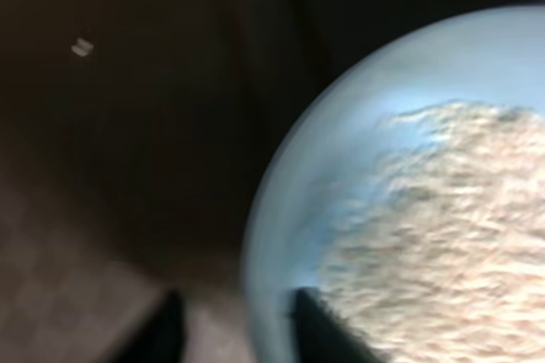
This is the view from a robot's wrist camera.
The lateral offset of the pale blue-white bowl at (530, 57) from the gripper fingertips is 3 in to the right.
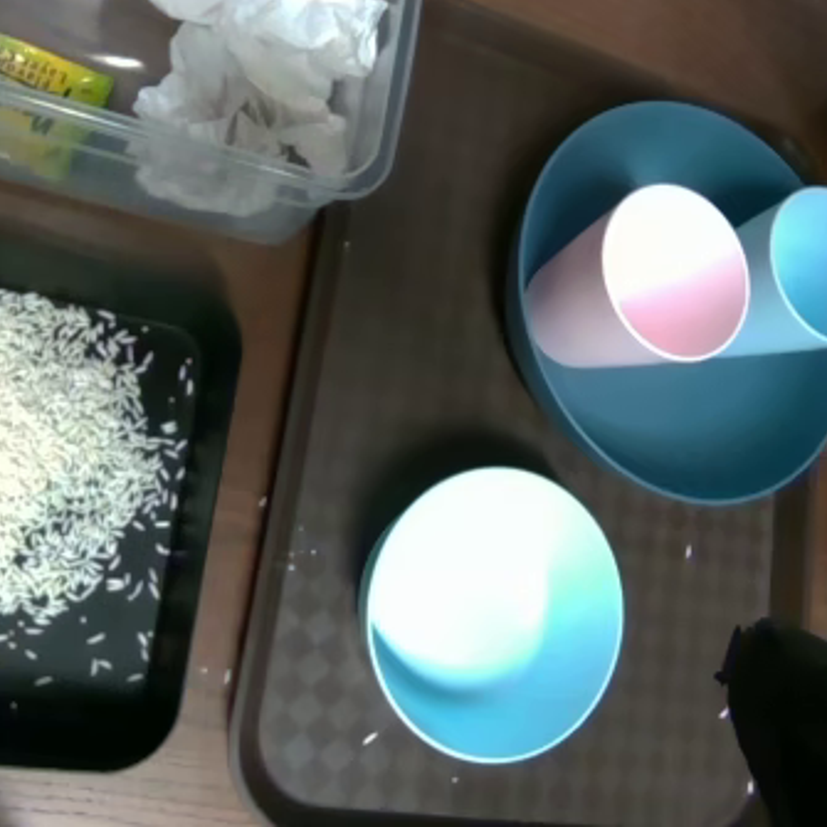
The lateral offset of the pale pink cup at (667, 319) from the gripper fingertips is 6 in to the right.
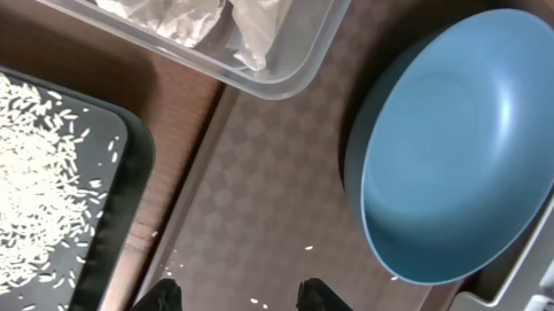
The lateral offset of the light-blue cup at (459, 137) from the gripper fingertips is 7 in to the right.
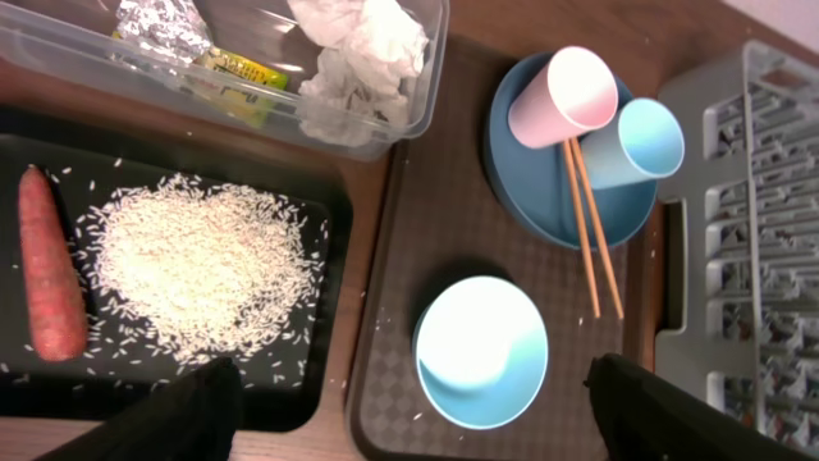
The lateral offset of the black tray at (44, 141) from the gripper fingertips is 10 in to the left.
